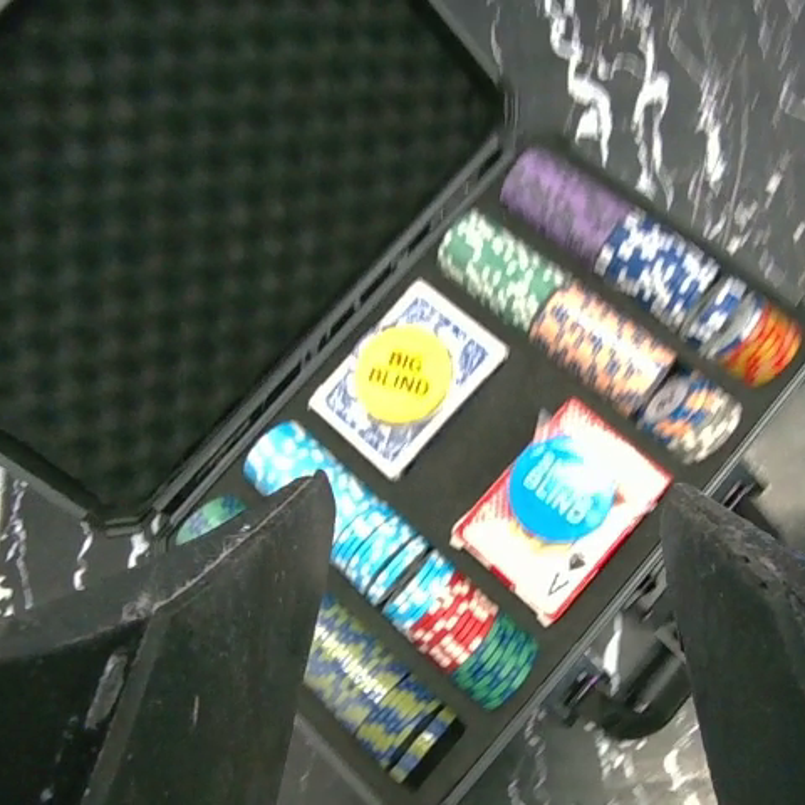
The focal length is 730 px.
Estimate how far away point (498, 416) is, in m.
0.379
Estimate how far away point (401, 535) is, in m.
0.359
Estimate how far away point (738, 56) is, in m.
0.477
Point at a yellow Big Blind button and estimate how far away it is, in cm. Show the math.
Position in the image: (405, 359)
Opposite edges: (354, 374), (451, 374)
Apparent span = 451 - 354 = 97 px
True span ~ 5.0 cm
Depth = focal length * true span / apparent span = 730 * 5.0 / 97 = 37.6 cm
